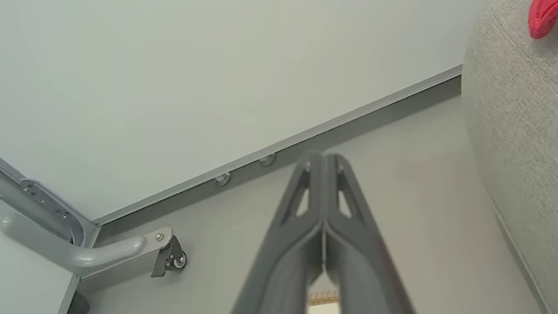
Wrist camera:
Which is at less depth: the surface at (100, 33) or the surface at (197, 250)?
the surface at (100, 33)
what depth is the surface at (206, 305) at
70.7 cm
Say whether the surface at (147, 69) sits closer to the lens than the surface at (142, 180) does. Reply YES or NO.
YES
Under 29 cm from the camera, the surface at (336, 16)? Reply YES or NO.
NO
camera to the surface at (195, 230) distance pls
85.1 cm
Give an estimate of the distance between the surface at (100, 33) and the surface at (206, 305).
47.0 cm
